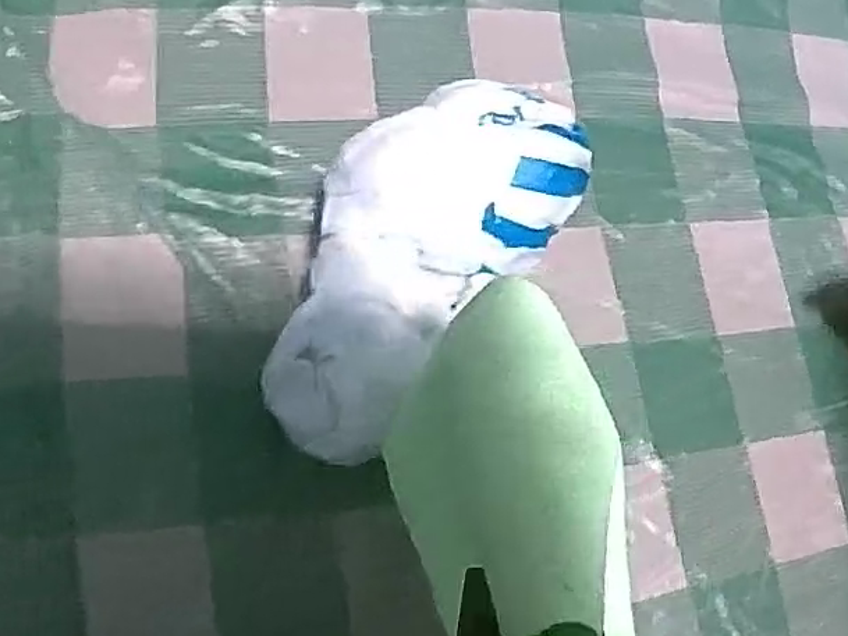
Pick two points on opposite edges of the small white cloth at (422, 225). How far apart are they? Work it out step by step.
Actual size ≈ 9.0 cm
Edges: (269, 409), (533, 95)
Size in pixels = sqrt((533 - 269)^2 + (409 - 95)^2) = 410 px
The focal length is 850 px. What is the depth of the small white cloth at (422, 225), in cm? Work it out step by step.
Depth = focal length * actual size / size in pixels = 850 * 9.0 / 410 = 18.7 cm
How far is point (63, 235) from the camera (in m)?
0.179
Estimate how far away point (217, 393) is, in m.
0.187
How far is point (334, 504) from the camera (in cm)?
19.1
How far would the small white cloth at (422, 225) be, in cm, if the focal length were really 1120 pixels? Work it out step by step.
Depth = focal length * actual size / size in pixels = 1120 * 9.0 / 410 = 24.6 cm
